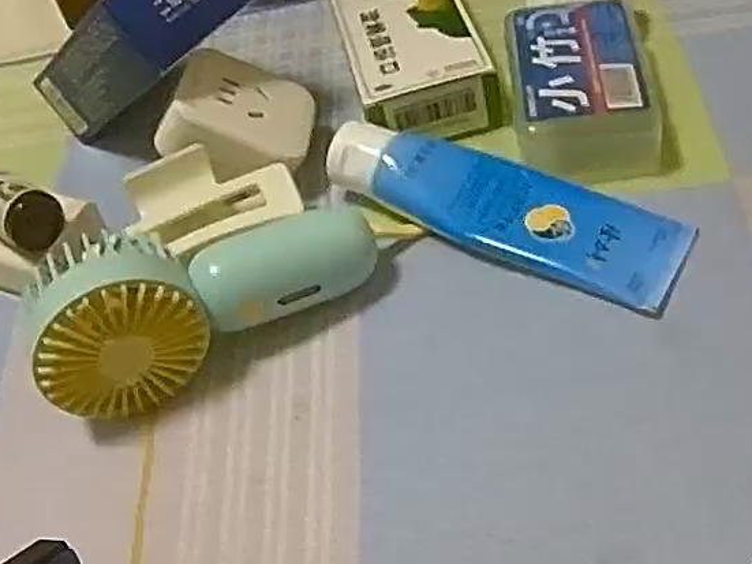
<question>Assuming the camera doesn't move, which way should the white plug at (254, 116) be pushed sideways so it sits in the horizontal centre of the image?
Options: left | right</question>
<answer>right</answer>
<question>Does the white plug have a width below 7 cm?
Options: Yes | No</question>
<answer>Yes</answer>
